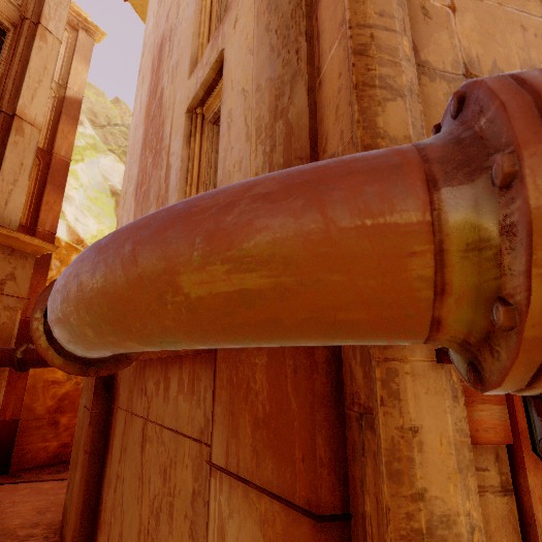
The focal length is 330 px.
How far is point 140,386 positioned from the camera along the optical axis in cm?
435

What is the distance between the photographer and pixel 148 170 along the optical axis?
6811 mm

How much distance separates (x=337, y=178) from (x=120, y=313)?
0.77 meters

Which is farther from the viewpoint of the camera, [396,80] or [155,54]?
[155,54]

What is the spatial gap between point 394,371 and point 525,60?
2.19m

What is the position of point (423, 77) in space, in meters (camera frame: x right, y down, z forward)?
(0.80, -1.02, 1.82)

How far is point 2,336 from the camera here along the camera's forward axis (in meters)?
8.82

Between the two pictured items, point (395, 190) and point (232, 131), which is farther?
point (232, 131)

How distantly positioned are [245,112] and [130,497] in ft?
15.2

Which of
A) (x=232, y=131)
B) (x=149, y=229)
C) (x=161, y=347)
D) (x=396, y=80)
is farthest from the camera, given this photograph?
(x=232, y=131)

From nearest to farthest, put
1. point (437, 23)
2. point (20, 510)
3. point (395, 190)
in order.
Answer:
point (395, 190) → point (437, 23) → point (20, 510)

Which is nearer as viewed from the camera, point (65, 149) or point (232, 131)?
point (232, 131)

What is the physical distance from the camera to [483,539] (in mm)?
1097

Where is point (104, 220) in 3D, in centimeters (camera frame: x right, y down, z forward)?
(-1185, -357, 2303)

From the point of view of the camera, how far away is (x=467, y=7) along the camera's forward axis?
2119 mm

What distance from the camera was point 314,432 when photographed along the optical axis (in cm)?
139

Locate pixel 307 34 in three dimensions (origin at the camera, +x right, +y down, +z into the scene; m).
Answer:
(0.24, -1.60, 2.30)

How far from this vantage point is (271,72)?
8.62 ft

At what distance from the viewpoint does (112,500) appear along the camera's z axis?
4550 millimetres

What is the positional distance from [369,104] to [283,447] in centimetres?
161

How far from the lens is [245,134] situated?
3207mm

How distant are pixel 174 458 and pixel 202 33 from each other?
6.30 metres

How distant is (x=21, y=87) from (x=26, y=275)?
243 inches
